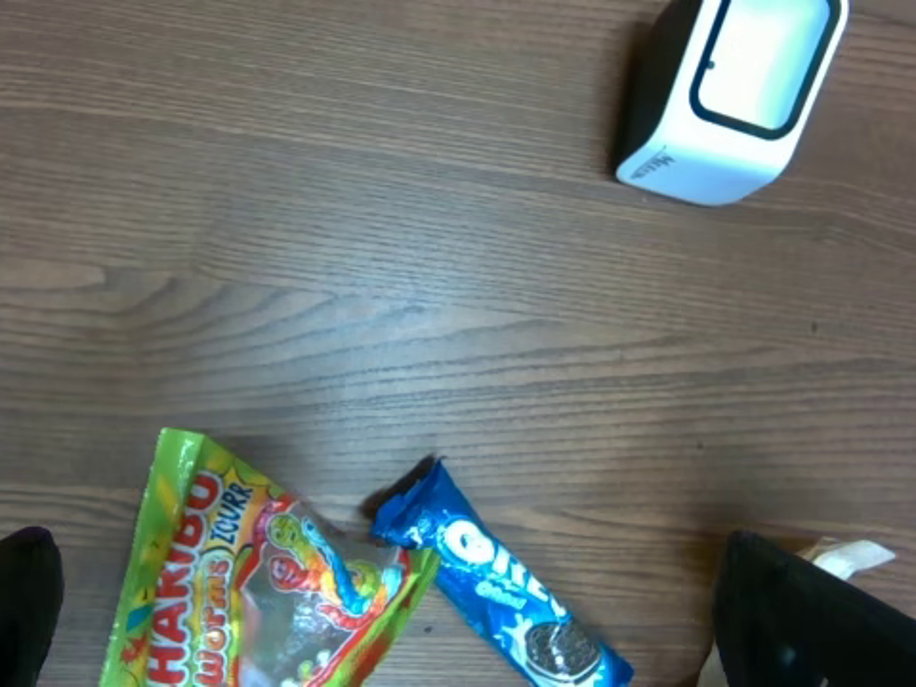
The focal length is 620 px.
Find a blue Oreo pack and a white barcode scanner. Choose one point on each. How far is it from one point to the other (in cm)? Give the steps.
Blue Oreo pack: pixel (514, 611), depth ≈ 35.0 cm
White barcode scanner: pixel (739, 54), depth ≈ 34.5 cm
Offset across the image ≈ 33.9 cm
Depth offset = 35.0 - 34.5 = 0.5 cm
Straight-line distance = √(offset across the image² + depth offset²) = √(33.9² + 0.5²) = 33.9 cm
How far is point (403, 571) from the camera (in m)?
0.34
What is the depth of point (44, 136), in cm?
34.7
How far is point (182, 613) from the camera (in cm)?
32.8
